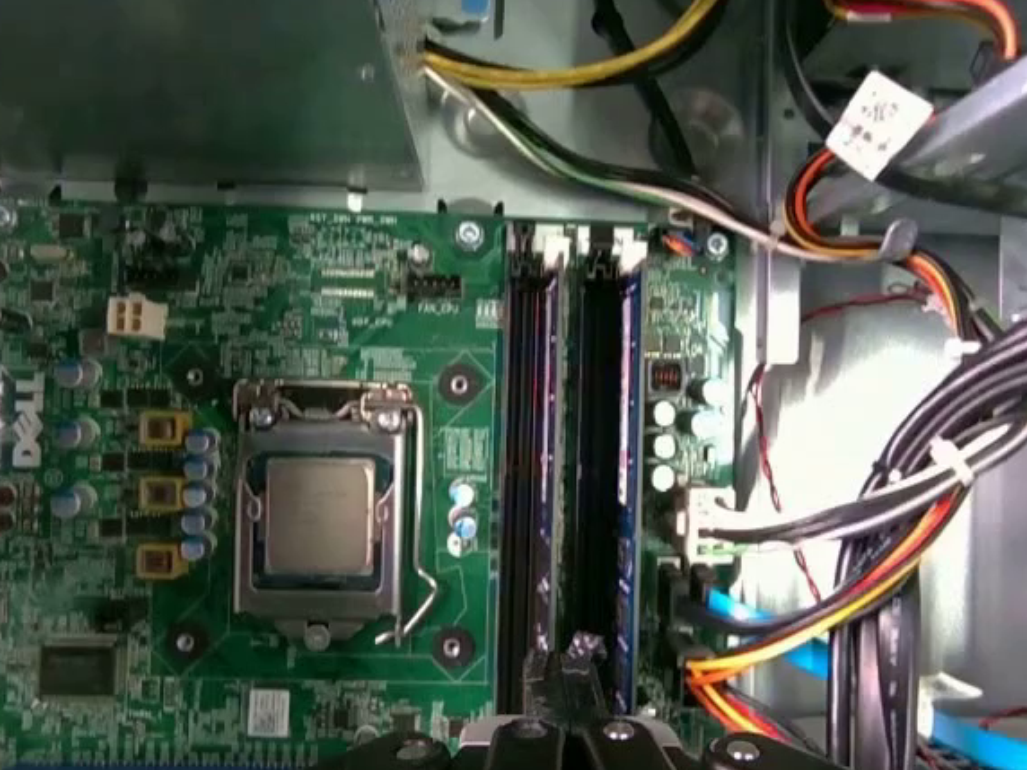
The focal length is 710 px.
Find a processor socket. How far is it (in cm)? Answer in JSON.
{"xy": [320, 535], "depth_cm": 19.7}
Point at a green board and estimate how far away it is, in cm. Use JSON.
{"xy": [124, 320], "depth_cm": 19.4}
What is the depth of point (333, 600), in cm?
19.7
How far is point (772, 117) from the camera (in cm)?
21.8
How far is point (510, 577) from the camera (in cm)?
20.3
